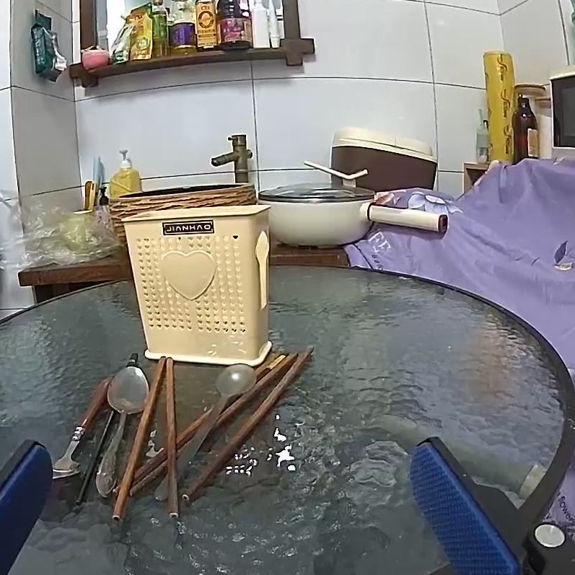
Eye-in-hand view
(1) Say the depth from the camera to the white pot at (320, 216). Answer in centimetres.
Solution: Approximately 94.0 cm.
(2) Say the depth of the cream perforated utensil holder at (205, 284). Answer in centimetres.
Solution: Approximately 43.6 cm.
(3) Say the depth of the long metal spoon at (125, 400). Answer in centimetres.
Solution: Approximately 38.3 cm.
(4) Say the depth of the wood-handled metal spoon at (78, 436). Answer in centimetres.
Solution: Approximately 33.4 cm.
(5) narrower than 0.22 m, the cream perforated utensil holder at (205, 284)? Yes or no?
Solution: Yes.
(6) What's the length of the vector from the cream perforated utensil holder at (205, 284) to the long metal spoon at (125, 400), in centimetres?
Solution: Approximately 13.6 cm.
